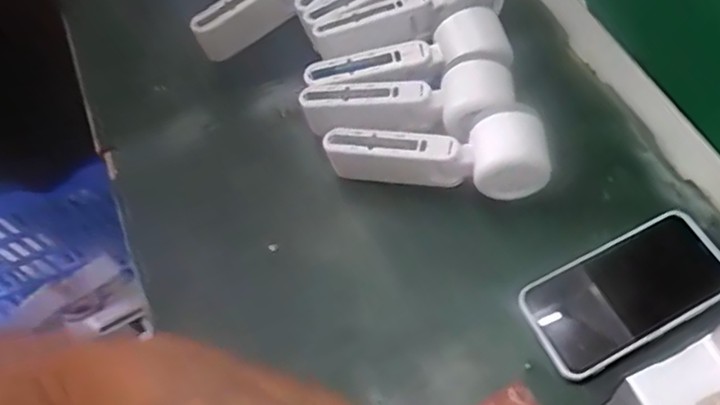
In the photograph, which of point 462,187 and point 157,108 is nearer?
point 462,187

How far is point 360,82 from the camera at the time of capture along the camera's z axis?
1.654 feet

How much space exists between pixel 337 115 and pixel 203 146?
0.133 meters

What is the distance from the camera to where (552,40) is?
1.753ft

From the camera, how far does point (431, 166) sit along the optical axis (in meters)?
0.455

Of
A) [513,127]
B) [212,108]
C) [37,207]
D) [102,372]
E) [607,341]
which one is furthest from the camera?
[37,207]

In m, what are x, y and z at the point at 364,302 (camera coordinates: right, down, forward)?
(0.005, 0.071, 0.436)

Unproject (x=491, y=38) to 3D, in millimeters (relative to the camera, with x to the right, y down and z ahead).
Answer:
(111, -137, 499)

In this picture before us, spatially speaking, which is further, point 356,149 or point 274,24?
point 274,24

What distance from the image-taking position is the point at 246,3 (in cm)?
57.1

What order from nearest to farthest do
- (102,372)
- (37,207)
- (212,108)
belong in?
(102,372), (212,108), (37,207)

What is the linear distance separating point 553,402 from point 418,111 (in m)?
0.243

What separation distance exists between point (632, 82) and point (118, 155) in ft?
1.456

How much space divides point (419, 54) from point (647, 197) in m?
0.215

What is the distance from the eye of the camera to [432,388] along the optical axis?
0.400 m

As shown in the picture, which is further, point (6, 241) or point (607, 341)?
point (6, 241)

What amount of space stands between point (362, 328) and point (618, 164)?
0.236 m

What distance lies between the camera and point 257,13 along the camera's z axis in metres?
0.585

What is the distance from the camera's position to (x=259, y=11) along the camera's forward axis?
58.2 cm

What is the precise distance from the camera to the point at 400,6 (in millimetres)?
524

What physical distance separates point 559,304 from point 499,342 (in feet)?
0.165

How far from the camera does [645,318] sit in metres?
0.388

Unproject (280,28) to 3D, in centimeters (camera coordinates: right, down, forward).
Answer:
(-6.9, -16.3, 59.9)
